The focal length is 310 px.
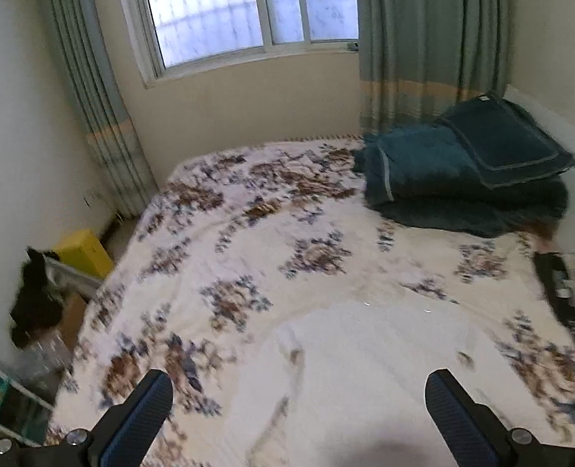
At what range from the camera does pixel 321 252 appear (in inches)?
40.49

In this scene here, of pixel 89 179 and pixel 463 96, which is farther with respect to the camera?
pixel 89 179

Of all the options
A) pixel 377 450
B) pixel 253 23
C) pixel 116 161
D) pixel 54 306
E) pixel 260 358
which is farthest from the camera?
pixel 116 161

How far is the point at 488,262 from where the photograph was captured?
2.943 feet

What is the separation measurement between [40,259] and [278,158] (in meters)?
1.34

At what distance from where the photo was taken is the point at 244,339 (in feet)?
2.64

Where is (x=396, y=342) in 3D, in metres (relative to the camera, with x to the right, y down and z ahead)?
(0.292, 0.284, 0.734)

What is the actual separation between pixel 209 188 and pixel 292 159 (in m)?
0.43

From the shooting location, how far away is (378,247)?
1015 millimetres

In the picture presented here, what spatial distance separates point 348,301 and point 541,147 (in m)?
0.90

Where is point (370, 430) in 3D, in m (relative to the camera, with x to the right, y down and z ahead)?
(0.186, 0.434, 0.558)

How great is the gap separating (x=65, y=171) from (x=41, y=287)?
33.61 inches

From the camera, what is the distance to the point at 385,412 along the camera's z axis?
583 millimetres

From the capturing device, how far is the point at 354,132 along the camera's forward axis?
5.944 feet

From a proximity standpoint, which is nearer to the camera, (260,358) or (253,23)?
(260,358)

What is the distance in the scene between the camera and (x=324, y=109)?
174.1cm

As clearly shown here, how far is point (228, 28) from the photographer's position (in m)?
1.60

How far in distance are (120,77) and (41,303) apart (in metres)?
1.47

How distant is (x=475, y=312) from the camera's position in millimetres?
767

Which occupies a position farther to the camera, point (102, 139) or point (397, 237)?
point (102, 139)

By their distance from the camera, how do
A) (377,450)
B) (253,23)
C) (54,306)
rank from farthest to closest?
(253,23)
(54,306)
(377,450)

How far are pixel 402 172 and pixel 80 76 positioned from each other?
1.98m

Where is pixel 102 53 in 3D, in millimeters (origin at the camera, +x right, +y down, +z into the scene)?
(-1166, -1206, 1437)
